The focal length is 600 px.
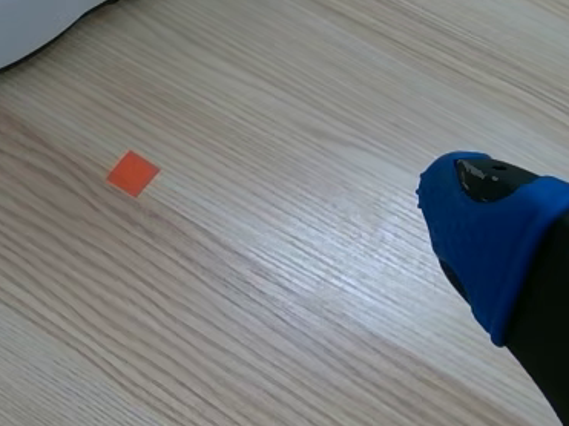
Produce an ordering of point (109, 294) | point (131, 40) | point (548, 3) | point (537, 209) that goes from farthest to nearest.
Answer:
point (548, 3) > point (131, 40) > point (109, 294) > point (537, 209)

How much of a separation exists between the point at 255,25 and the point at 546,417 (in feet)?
0.82

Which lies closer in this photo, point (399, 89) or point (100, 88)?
point (100, 88)

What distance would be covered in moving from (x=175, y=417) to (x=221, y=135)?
0.14 meters

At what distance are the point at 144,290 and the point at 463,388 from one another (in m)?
0.15

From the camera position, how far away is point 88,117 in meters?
0.30

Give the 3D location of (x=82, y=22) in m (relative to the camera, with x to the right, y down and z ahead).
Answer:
(-0.114, -0.107, 0.321)

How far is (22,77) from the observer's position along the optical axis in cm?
30.0

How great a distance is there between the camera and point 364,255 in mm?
302

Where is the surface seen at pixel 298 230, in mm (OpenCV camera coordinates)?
(6, 8, 300)

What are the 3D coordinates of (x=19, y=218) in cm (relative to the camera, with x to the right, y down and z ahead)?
(-12.5, 0.3, 27.4)

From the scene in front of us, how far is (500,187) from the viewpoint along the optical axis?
9.8cm

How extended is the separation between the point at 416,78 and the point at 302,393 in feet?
0.62

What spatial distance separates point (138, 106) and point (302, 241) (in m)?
0.11

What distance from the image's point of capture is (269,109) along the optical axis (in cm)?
32.2

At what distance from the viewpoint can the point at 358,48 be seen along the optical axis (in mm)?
350

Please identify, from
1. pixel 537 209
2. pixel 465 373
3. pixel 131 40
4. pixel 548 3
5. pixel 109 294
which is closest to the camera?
pixel 537 209

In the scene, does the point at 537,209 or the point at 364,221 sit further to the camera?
the point at 364,221

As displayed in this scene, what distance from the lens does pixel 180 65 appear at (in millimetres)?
322

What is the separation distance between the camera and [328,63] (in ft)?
1.12

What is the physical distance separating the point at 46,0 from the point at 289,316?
18.9 cm

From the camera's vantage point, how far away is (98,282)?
0.27 metres
